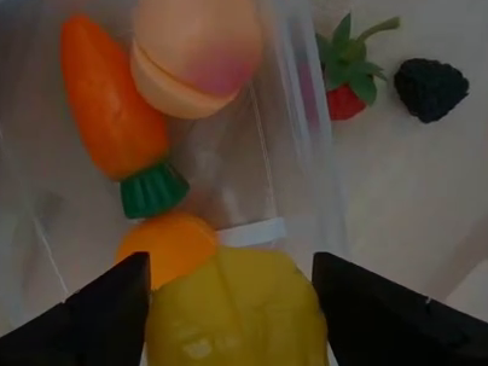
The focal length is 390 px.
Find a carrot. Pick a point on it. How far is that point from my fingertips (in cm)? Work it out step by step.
Where the fingertips would meet: pixel (234, 273), depth ≈ 11.0 cm
Carrot: pixel (121, 125), depth ≈ 15.6 cm
Forward = object depth - fingertip depth = 15.6 - 11.0 = 4.6 cm
Right of the fingertips ≈ -4.1 cm
Down from the fingertips ≈ -5.1 cm
Distance = sqrt(forward^2 + right^2 + down^2) = sqrt(4.6^2 + (-4.1)^2 + (-5.1)^2) = 8.0 cm
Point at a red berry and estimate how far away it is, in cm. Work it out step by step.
Pixel: (344, 104)
Edges: (329, 109), (357, 96)
Size in the image = sqrt((357 - 329)^2 + (109 - 96)^2) = 31 px
Real size ≈ 1.3 cm
Depth = focal length * real size / size in the image = 390 * 1.3 / 31 = 16.4 cm
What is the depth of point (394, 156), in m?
0.18
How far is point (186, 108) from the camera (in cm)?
14.8
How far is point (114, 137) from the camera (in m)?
0.16
